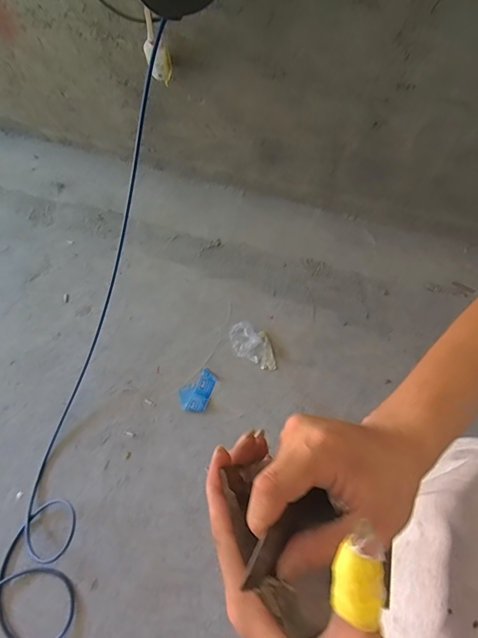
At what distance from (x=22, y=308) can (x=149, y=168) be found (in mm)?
814

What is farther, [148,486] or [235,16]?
[148,486]

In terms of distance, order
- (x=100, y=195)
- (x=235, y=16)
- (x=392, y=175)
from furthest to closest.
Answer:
1. (x=100, y=195)
2. (x=392, y=175)
3. (x=235, y=16)

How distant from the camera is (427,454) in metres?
0.255

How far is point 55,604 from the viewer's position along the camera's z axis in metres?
1.149

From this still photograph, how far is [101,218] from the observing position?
5.471 ft

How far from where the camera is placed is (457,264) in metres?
1.564

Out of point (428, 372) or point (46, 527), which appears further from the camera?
point (46, 527)

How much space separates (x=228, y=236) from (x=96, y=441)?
970 mm

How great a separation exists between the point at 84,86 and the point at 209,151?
53.4 cm

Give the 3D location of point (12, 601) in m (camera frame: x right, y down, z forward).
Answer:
(-0.688, 0.858, 1.134)

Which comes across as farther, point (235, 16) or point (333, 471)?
point (235, 16)

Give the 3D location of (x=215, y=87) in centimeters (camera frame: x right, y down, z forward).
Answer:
(-8.1, -80.6, 130.1)

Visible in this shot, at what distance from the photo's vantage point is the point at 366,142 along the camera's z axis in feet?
4.411

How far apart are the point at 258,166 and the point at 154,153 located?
0.469 m

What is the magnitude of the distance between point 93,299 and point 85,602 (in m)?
1.048

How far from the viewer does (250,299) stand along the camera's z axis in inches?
61.11

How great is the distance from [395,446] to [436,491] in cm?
9.9

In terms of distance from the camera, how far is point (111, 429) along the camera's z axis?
4.411ft

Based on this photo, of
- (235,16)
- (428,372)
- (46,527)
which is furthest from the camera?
(46,527)

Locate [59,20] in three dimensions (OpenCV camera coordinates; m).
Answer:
(-0.596, -0.993, 1.240)

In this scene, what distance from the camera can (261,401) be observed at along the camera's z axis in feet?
4.325

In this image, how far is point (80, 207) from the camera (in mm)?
1695
